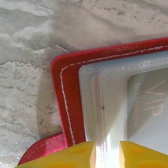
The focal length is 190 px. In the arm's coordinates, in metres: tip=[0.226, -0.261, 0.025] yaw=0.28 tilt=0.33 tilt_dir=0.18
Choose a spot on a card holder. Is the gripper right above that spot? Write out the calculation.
Card holder: pixel (66, 94)
Spot straight below the gripper: (105, 147)
Offset right in the picture ≈ -0.015 m
Offset up in the picture ≈ 0.031 m
Picture right, in the arm's axes = (cos(yaw), sin(yaw)) = (cos(0.28), sin(0.28)) = (0.961, 0.276)
Picture up, in the arm's axes = (-sin(yaw), cos(yaw)) = (-0.276, 0.961)
Move = offset right × picture right + offset up × picture up = -0.015 × (0.961, 0.276) + 0.031 × (-0.276, 0.961) = (-0.023, 0.026) m
Target = tip + move = (0.226, -0.261) + (-0.023, 0.026) = (0.203, -0.235) m
Length of the move = √((-0.023)² + 0.026²) = 0.035 m
Lined up (within 0.02 m)? 0.035 ≥ 0.02, so no
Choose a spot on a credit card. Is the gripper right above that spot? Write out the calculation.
Credit card: pixel (161, 103)
Spot straight below the gripper: (105, 147)
Offset right in the picture ≈ 0.029 m
Offset up in the picture ≈ 0.020 m
Picture right, in the arm's axes = (cos(yaw), sin(yaw)) = (cos(0.28), sin(0.28)) = (0.961, 0.276)
Picture up, in the arm's axes = (-sin(yaw), cos(yaw)) = (-0.276, 0.961)
Move = offset right × picture right + offset up × picture up = 0.029 × (0.961, 0.276) + 0.020 × (-0.276, 0.961) = (0.022, 0.027) m
Target = tip + move = (0.226, -0.261) + (0.022, 0.027) = (0.248, -0.234) m
Length of the move = √(0.022² + 0.027²) = 0.035 m
Lined up (within 0.02 m)? 0.035 ≥ 0.02, so no
